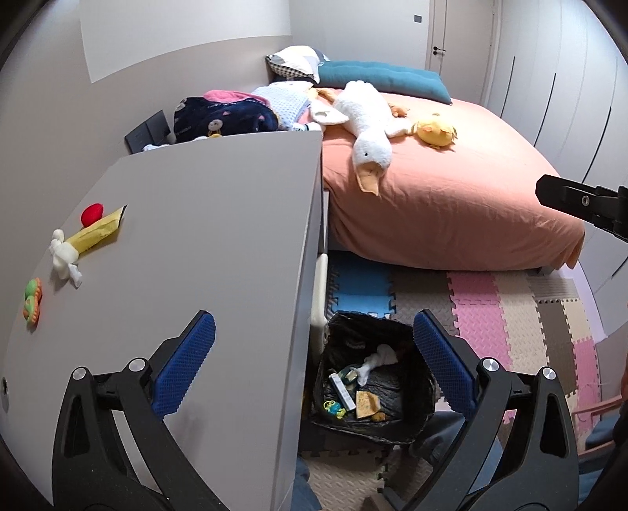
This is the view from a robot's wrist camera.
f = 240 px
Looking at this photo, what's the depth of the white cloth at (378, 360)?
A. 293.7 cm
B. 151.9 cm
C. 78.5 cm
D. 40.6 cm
C
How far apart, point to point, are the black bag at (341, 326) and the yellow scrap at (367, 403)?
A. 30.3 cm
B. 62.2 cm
A
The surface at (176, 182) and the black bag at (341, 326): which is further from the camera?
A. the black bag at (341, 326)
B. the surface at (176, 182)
A
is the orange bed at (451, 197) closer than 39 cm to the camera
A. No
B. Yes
A
